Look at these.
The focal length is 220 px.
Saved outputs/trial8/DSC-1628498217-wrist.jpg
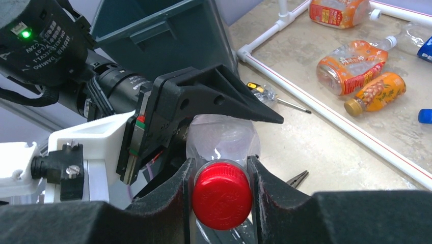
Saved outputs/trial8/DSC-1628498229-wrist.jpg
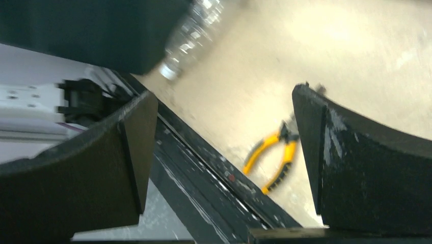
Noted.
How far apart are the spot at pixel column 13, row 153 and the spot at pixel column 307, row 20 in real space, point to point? A string stretched from the spot at pixel column 13, row 153 to the spot at pixel column 307, row 20 would measure 0.785 metres.
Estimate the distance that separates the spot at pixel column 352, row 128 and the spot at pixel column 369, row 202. As the crow flies, the spot at pixel column 352, row 128 to the spot at pixel column 369, row 202 is 0.024 metres.
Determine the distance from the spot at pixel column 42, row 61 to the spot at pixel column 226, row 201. The direct distance between the spot at pixel column 42, row 61 and the spot at pixel column 226, row 201 works out to 0.598 metres.
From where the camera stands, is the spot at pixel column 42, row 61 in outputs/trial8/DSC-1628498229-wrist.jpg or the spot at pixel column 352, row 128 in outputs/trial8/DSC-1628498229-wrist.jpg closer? When the spot at pixel column 42, row 61 in outputs/trial8/DSC-1628498229-wrist.jpg and the spot at pixel column 352, row 128 in outputs/trial8/DSC-1628498229-wrist.jpg are compared by distance to the camera, the closer is the spot at pixel column 352, row 128 in outputs/trial8/DSC-1628498229-wrist.jpg.
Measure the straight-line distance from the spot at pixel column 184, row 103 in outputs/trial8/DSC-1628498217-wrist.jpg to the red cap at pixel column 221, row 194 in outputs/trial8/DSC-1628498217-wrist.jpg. In the real scene, the spot at pixel column 184, row 103 in outputs/trial8/DSC-1628498217-wrist.jpg and the red cap at pixel column 221, row 194 in outputs/trial8/DSC-1628498217-wrist.jpg are separated by 0.073 metres, point to point.
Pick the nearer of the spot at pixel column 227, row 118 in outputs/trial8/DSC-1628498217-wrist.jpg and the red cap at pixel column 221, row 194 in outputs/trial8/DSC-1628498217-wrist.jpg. The nearer to the camera, of the spot at pixel column 227, row 118 in outputs/trial8/DSC-1628498217-wrist.jpg and the red cap at pixel column 221, row 194 in outputs/trial8/DSC-1628498217-wrist.jpg, is the red cap at pixel column 221, row 194 in outputs/trial8/DSC-1628498217-wrist.jpg.
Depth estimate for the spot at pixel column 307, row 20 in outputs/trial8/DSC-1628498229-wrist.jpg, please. Seen from the camera, the spot at pixel column 307, row 20 in outputs/trial8/DSC-1628498229-wrist.jpg lies at a depth of 0.404 metres.
